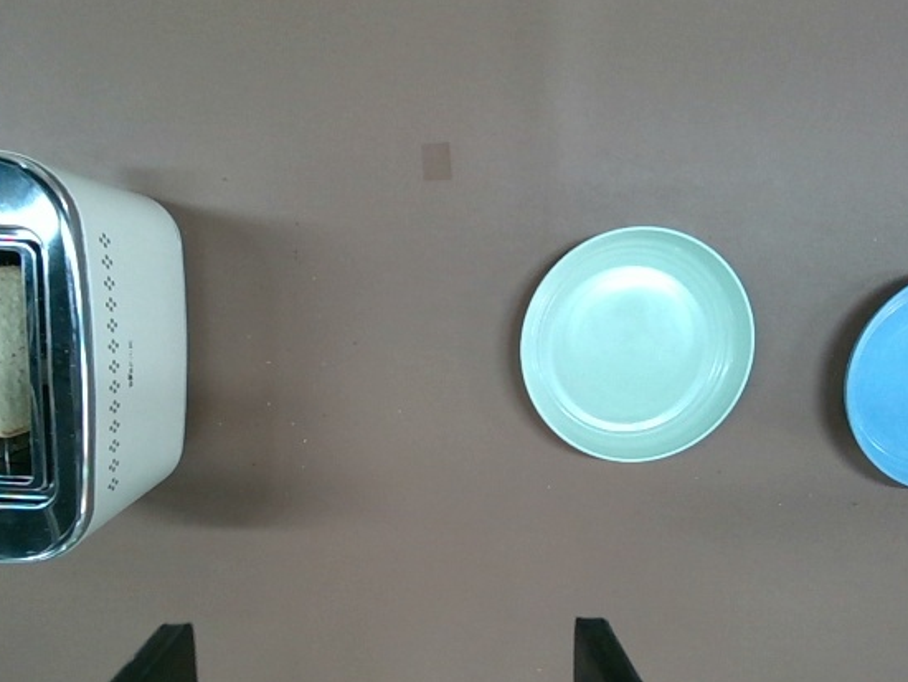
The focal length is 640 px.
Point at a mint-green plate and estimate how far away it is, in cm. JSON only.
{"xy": [639, 324], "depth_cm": 55.0}
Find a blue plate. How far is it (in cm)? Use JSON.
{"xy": [898, 377], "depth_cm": 55.8}
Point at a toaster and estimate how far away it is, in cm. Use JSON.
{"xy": [96, 250], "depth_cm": 38.6}
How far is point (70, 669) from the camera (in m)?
0.602
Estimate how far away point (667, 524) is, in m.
0.587
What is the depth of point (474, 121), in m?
0.527
